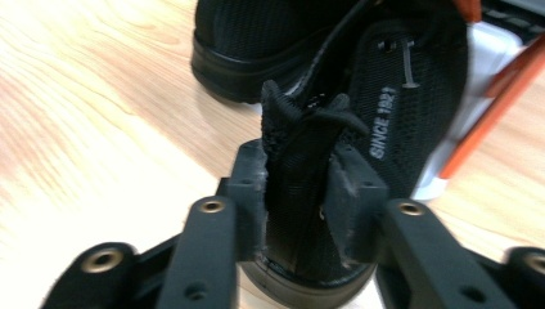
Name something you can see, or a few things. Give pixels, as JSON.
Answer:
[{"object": "black mesh shoe", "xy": [386, 97]}]

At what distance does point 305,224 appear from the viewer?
0.317 feet

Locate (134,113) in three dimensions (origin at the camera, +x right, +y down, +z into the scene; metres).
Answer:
(-0.117, -0.034, 0.238)

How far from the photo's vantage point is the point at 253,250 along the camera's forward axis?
0.08 m

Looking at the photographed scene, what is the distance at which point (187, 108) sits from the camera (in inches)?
9.55

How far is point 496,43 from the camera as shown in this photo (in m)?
0.29

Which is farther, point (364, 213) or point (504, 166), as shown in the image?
point (504, 166)

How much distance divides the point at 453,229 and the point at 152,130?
23.5 centimetres

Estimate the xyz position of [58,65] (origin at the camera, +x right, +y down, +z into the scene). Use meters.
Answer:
(-0.208, -0.087, 0.270)

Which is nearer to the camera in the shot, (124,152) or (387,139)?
(387,139)

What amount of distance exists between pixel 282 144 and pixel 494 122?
162mm

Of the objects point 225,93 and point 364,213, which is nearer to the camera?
point 364,213

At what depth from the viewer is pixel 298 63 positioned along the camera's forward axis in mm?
232

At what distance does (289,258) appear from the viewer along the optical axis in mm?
103

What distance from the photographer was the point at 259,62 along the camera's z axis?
205mm

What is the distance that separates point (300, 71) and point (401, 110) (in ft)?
0.38

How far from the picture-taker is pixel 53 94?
24.8 centimetres

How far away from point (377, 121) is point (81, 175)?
0.20 meters
